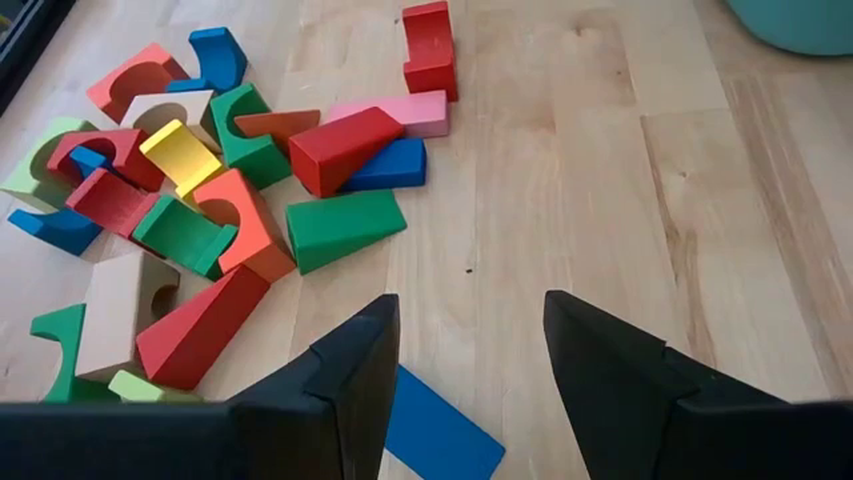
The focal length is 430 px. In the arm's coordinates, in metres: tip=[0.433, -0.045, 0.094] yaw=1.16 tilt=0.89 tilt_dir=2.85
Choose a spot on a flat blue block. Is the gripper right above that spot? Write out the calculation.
Flat blue block: at (437, 430)
Going straight down, the gripper lands at: (485, 397)
Error right in the picture ≈ -0.020 m
Error up in the picture ≈ -0.014 m
Picture right, in the arm's axes = (cos(yaw), sin(yaw)) = (cos(1.16), sin(1.16)) = (0.399, 0.917)
Picture up, in the arm's axes = (-sin(yaw), cos(yaw)) = (-0.917, 0.399)
Move = error right × picture right + error up × picture up = -0.020 × (0.399, 0.917) + (-0.014) × (-0.917, 0.399) = (0.005, -0.024) m
New position = tip + move = (0.433, -0.045) + (0.005, -0.024) = (0.438, -0.069) m
Length of the move = √(0.005² + (-0.024)²) = 0.025 m
Lined up (within 0.02 m)? 0.025 ≥ 0.02, so no
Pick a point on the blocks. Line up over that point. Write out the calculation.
Blocks: at (228, 178)
Going straight down, the gripper lands at: (485, 397)
Error right in the picture ≈ -0.132 m
Error up in the picture ≈ 0.114 m
Picture right, in the arm's axes = (cos(yaw), sin(yaw)) = (cos(1.16), sin(1.16)) = (0.399, 0.917)
Picture up, in the arm's axes = (-sin(yaw), cos(yaw)) = (-0.917, 0.399)
Move = error right × picture right + error up × picture up = -0.132 × (0.399, 0.917) + 0.114 × (-0.917, 0.399) = (-0.157, -0.076) m
New position = tip + move = (0.433, -0.045) + (-0.157, -0.076) = (0.276, -0.121) m
Length of the move = √((-0.157)² + (-0.076)²) = 0.174 m
Lined up before the move (within 0.02 m)? 0.174 ≥ 0.02, so no
